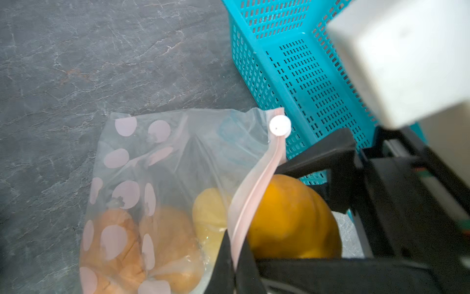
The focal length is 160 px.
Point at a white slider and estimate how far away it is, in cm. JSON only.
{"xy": [279, 126], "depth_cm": 12.0}
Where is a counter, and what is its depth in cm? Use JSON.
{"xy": [76, 63], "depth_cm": 24.7}
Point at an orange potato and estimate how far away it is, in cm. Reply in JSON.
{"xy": [292, 216], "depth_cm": 8.9}
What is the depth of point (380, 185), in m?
0.082
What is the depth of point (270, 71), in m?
0.189
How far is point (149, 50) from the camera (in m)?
0.279
